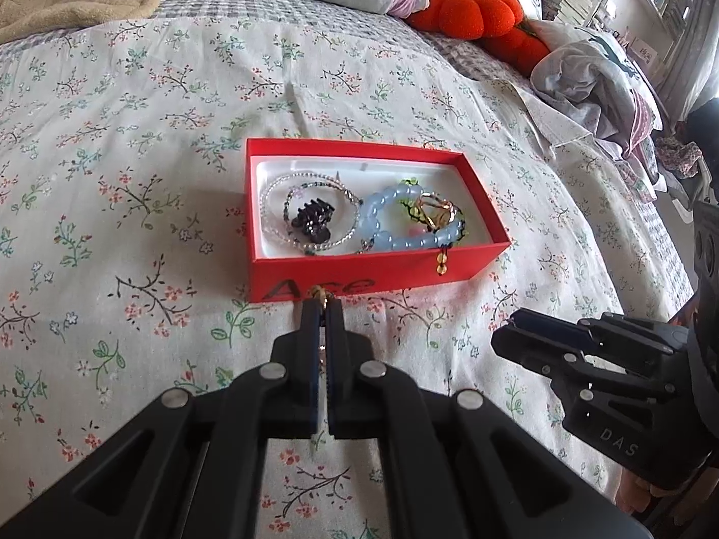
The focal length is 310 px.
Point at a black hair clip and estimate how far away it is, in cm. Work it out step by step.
Pixel: (311, 218)
Opposite edges: (305, 238), (327, 202)
Size in pixels = √((327 − 305)² + (238 − 202)²) = 42 px
Real size ≈ 2.4 cm
Distance = focal length × real size ÷ size in pixels = 310 × 2.4 ÷ 42 = 17.7 cm
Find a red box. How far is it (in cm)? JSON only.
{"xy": [384, 275], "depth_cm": 18.9}
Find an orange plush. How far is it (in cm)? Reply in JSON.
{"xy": [476, 15], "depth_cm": 57.3}
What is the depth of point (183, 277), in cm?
18.9
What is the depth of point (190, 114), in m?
0.29
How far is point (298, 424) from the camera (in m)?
0.06
